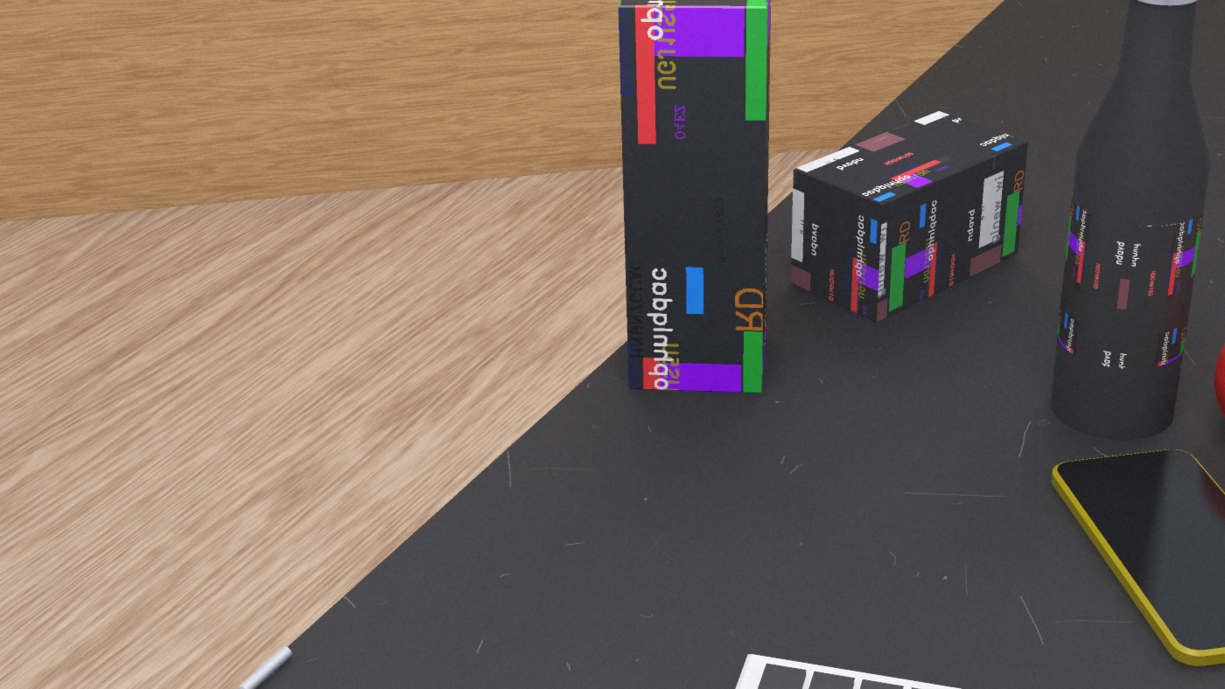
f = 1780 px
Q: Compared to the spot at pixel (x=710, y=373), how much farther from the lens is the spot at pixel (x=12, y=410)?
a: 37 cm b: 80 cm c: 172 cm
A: c
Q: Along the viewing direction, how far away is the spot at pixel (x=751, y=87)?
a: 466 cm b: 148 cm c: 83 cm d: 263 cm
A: c
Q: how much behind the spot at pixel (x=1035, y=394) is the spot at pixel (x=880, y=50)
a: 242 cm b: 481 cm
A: a
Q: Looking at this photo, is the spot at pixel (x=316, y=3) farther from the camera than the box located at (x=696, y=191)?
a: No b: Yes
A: b
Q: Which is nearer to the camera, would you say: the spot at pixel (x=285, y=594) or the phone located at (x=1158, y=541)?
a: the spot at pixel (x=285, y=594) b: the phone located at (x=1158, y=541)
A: b
